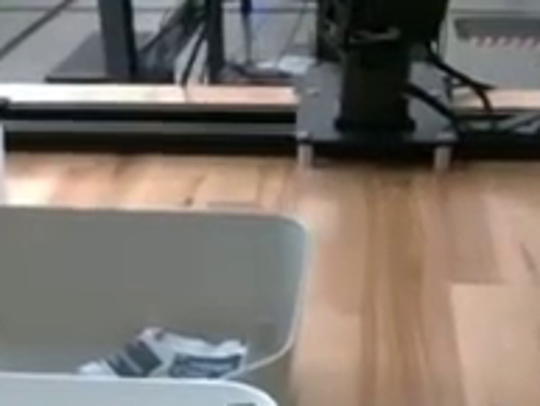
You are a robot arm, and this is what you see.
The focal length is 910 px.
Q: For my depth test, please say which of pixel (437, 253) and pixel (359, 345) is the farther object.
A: Pixel (437, 253) lies farther out.
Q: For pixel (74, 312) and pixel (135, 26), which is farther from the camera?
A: Pixel (135, 26) is further.
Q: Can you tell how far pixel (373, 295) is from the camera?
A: The depth is 53.1 cm.
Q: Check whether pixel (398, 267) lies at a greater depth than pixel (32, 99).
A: no
